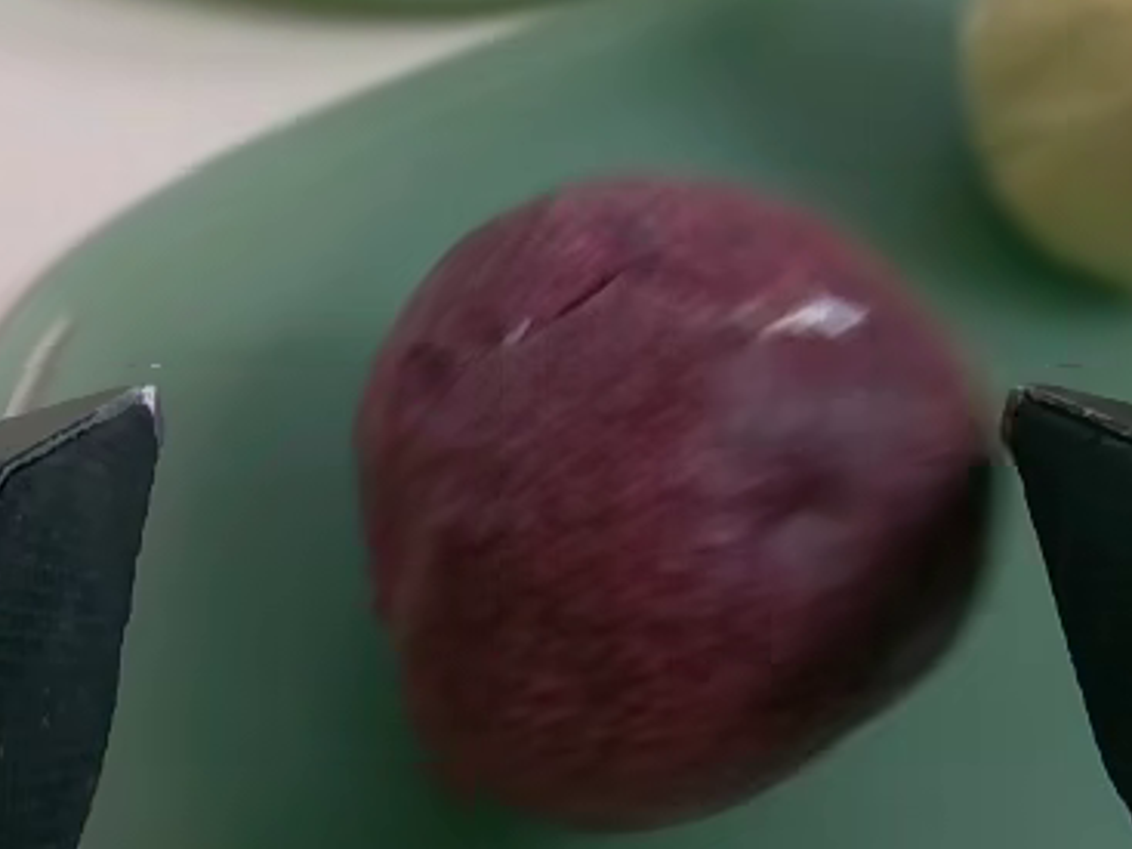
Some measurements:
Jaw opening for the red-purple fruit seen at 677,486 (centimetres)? 5.2 centimetres
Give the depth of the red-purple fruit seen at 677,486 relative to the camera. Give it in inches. 3.5 inches
